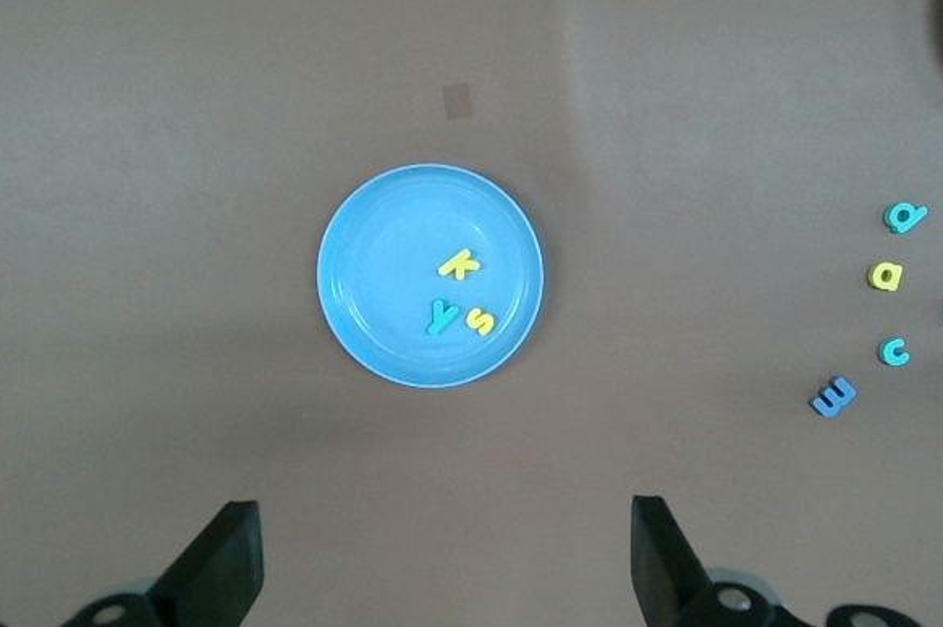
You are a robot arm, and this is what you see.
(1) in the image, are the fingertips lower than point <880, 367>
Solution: Yes.
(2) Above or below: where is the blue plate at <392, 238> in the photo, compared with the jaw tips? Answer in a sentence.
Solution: In the photo, the blue plate at <392, 238> is above the jaw tips.
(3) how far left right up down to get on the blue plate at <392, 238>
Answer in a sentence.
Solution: Lining the jaws up with the blue plate at <392, 238> requires a translation of 0.077 m left and 0.059 m up.
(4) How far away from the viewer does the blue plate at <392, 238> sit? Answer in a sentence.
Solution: The photo places the blue plate at <392, 238> at a depth of 0.562 m.
